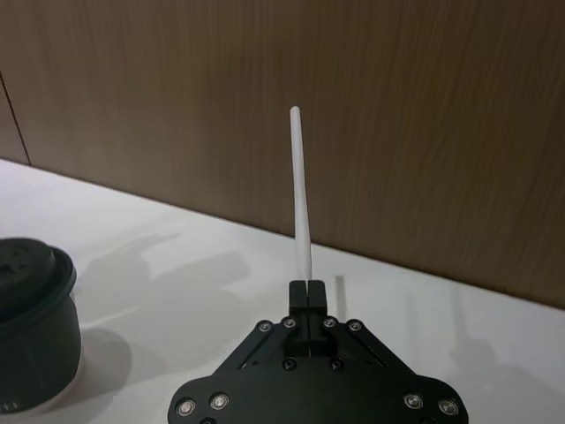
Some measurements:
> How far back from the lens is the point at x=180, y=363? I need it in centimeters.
Looking through the camera, the point at x=180, y=363 is about 28.6 cm away.
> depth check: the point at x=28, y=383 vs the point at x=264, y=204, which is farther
Of the point at x=28, y=383 and the point at x=264, y=204, the one farther from the camera is the point at x=264, y=204.
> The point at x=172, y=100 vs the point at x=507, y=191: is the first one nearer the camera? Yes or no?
no
